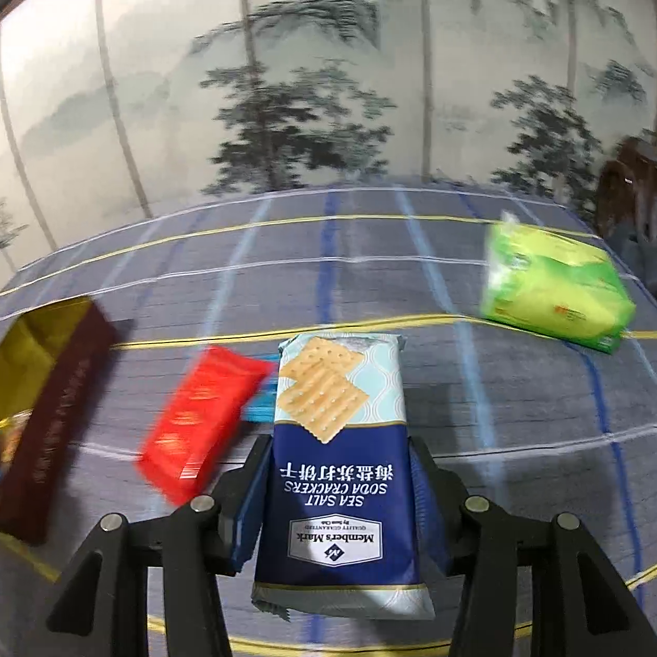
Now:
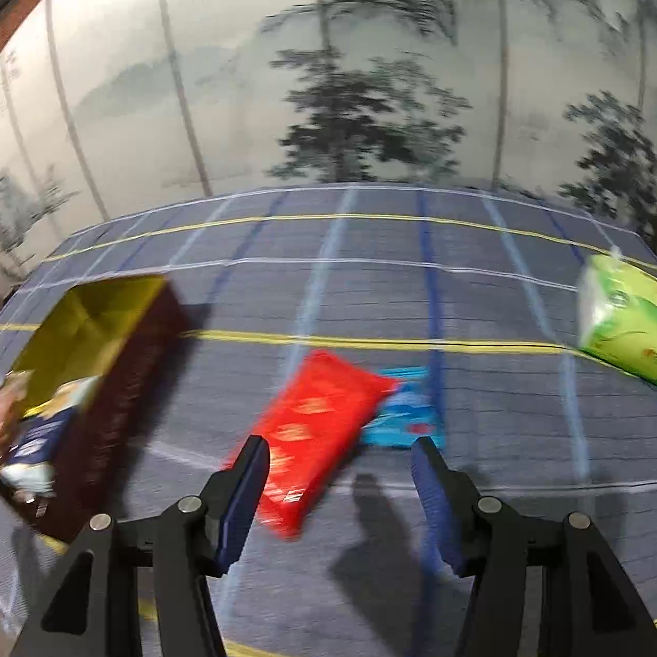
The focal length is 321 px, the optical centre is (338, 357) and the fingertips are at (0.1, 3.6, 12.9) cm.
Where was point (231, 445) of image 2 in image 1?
[145, 437]
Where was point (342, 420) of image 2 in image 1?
[226, 403]
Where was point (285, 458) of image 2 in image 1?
[183, 441]
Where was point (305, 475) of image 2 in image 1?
[196, 454]
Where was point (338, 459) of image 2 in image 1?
[225, 437]
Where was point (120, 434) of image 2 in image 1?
[60, 438]
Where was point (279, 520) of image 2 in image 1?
[180, 497]
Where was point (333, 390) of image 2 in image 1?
[220, 378]
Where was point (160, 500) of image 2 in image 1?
[93, 492]
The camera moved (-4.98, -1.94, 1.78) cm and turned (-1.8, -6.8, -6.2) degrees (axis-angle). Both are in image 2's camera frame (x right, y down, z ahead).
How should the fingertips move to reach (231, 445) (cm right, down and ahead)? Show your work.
In image 1: (145, 437)
Lens distortion: too large to triangulate
Estimated depth ≈ 19.3 cm
Right of the camera ≈ -6.9 cm
Down from the camera ≈ 5.6 cm
Offset = (right, down, depth) - fingertips = (-6.9, 5.6, 19.3) - (0.1, 3.6, 12.9) = (-7.0, 2.0, 6.4) cm
Would closing now pinch that exact spot? no
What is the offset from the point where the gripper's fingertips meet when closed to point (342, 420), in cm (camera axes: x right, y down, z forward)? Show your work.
In image 1: (226, 403)
Lens distortion: too large to triangulate
Estimated depth ≈ 17.3 cm
Right of the camera = (x - centre x) × depth / focal length = (342 - 338) × 17.3 / 321 = 0.2 cm
Down from the camera = (y - centre y) × depth / focal length = (420 - 357) × 17.3 / 321 = 3.4 cm
Offset = (right, down, depth) - fingertips = (0.2, 3.4, 17.3) - (0.1, 3.6, 12.9) = (0.1, -0.2, 4.4) cm
Would closing now pinch that exact spot? no
